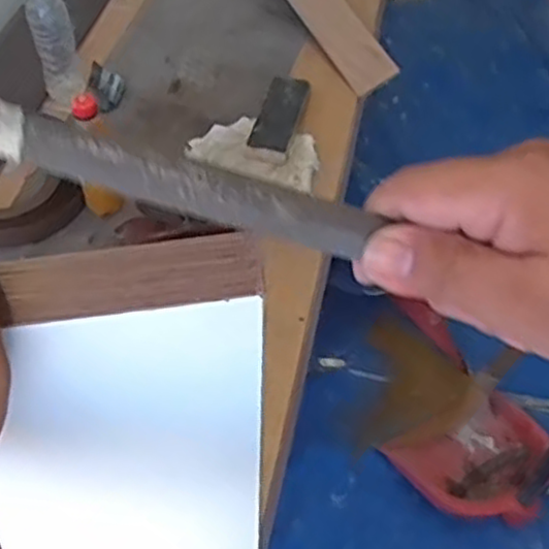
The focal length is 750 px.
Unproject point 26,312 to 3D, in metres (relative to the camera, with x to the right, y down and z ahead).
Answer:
(-0.085, 0.013, 0.251)

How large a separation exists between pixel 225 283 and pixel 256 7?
1113 mm

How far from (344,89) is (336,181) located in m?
0.19

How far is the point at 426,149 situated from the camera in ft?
6.36

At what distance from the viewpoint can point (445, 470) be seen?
140.7cm

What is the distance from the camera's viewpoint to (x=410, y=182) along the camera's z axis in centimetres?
27.4

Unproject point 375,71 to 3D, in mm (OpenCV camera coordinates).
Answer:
(144, -294, 1137)

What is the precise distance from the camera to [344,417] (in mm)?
1447

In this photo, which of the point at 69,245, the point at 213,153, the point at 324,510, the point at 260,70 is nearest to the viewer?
the point at 69,245

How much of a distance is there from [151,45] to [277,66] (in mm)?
222

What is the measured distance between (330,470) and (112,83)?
80.4cm

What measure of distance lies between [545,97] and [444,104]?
25.5cm

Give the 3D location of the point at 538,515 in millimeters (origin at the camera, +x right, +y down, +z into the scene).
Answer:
(493, 454, 1428)

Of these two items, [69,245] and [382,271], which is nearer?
[382,271]

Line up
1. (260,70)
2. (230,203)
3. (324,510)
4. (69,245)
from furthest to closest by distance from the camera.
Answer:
(324,510) → (260,70) → (69,245) → (230,203)

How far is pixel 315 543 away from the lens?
127.8 centimetres

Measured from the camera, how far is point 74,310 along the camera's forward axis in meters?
0.25

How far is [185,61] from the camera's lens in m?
1.21

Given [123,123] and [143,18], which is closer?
[123,123]

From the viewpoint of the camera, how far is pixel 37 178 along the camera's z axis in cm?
98.7

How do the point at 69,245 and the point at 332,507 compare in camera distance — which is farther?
the point at 332,507

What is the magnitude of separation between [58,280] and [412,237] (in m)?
0.12

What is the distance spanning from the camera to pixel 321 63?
118.2 centimetres
